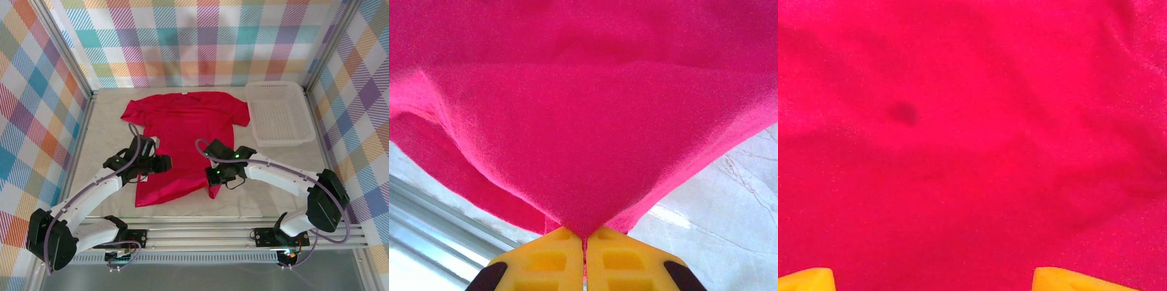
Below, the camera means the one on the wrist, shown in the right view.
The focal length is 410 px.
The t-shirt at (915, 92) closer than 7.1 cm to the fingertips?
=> no
